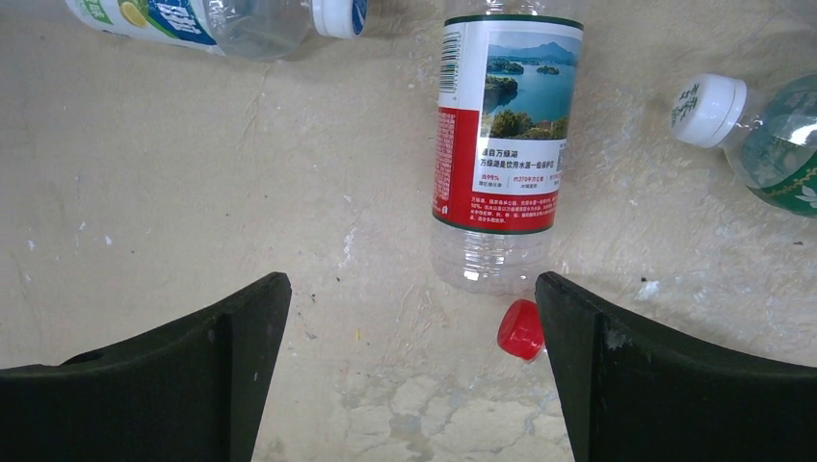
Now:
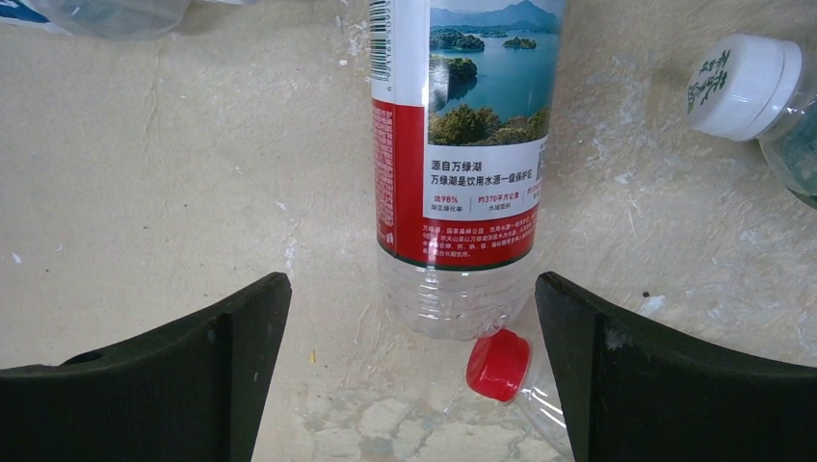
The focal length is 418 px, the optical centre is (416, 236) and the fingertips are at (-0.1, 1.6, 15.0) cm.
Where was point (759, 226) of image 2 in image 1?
[731, 223]
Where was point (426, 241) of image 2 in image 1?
[473, 209]
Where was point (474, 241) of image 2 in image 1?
[509, 210]
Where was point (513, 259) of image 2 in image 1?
[538, 229]
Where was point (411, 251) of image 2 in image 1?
[461, 218]
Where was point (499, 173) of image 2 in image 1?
[530, 160]
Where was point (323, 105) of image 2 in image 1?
[392, 118]
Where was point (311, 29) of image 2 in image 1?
[389, 60]
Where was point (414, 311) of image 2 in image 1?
[460, 266]
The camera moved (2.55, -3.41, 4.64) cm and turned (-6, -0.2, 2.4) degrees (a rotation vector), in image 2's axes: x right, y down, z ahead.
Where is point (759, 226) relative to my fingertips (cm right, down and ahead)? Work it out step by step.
Same point in image 1: (731, 223)
Lens distortion: small
Corrected for the turn = (731, 223) rotated by (6, 0.2, -2.4) degrees = (735, 165)
Disparity in y = 165 - 226 = -61 px
Pixels from centre = 165 - 236 = -71 px
Depth = (focal length * move down - pixels from centre * move ahead) / disparity = (418 * (-3.41) - (-71) * 4.64) / (-61) = (-1425.38 - (-329.44)) / (-61) = -1095.94 / (-61) = 18.0 cm
Right of the camera ≈ 15.1 cm
Down from the camera ≈ -0.4 cm
Offset = (right, down, depth) - fingertips = (15.1, -0.4, 18.0) - (-0.1, 1.6, 15.0) = (15.2, -2.0, 3.0) cm
Between the fingers? no
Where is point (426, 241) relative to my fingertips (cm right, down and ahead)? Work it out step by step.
Same point in image 1: (473, 209)
Lens distortion: small
Corrected for the turn = (473, 209) rotated by (6, 0.2, -2.4) degrees = (473, 162)
Disparity in y = 162 - 241 = -79 px
Pixels from centre = 162 - 236 = -74 px
Depth = (focal length * move down - pixels from centre * move ahead) / disparity = (418 * (-3.41) - (-74) * 4.64) / (-79) = (-1425.38 - (-343.36)) / (-79) = -1082.02 / (-79) = 13.7 cm
Right of the camera = (x - centre x) * depth / focal length = (426 - 416) * 13.7 / 418 = 0.3 cm
Down from the camera = (y - centre y) * depth / focal length = (241 - 236) * 13.7 / 418 = 0.2 cm
Offset = (right, down, depth) - fingertips = (0.3, 0.2, 13.7) - (-0.1, 1.6, 15.0) = (0.4, -1.4, -1.3) cm
Between the fingers? maybe
